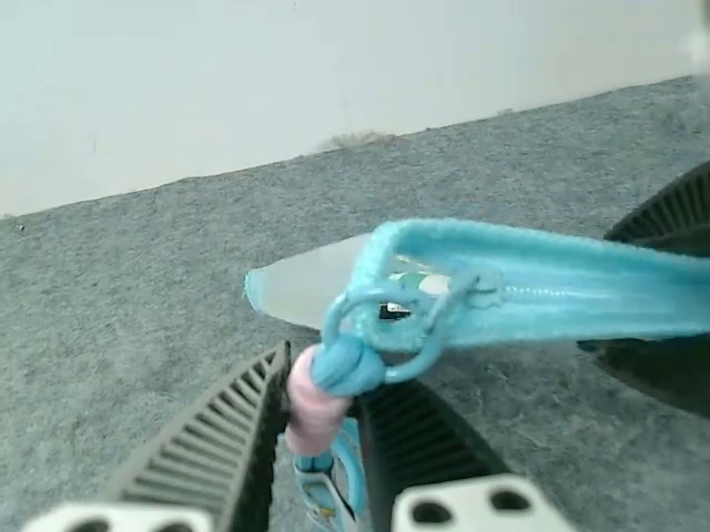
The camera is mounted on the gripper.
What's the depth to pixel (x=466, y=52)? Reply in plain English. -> Roughly 43.4 centimetres from the viewpoint.
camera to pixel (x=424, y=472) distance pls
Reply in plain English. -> That's 8.5 centimetres.
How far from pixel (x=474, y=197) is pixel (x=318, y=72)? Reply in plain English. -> Best guess: 17.0 centimetres.
